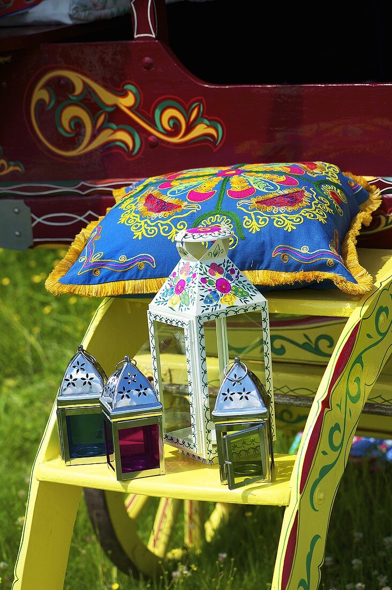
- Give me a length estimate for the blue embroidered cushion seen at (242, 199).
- approx. 0.47 m
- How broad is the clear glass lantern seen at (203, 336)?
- approx. 0.17 m
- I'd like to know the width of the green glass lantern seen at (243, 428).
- approx. 0.07 m
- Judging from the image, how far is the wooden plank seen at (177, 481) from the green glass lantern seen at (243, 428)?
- approx. 0.12 m
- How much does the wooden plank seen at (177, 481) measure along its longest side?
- approx. 0.34 m
